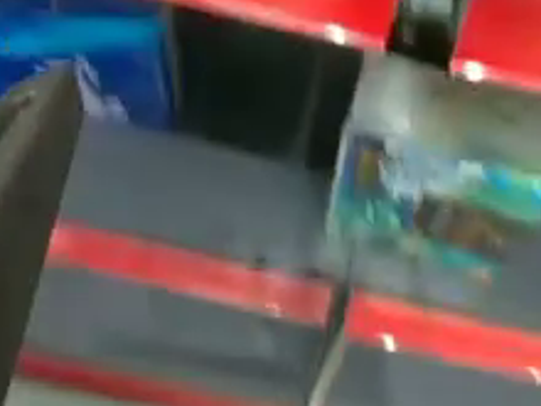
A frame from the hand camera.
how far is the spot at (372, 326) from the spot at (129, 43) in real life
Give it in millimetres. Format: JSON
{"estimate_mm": 299}
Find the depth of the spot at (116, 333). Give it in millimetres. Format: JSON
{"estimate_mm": 1057}
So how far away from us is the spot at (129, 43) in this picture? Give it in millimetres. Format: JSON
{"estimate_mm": 584}
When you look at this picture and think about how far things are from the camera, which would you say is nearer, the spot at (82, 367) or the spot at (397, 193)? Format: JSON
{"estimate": "spot at (397, 193)"}
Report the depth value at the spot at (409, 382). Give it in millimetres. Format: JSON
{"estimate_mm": 1010}
